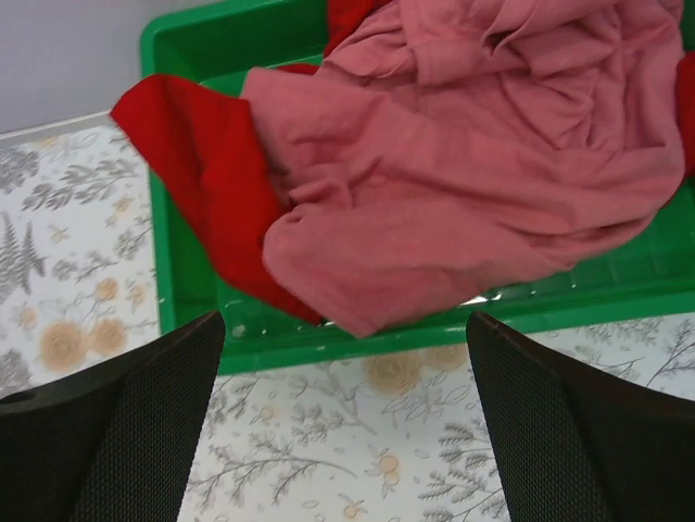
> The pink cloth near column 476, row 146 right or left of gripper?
right
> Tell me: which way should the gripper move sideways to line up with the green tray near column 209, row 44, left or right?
left
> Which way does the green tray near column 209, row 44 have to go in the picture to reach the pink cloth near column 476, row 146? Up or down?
down
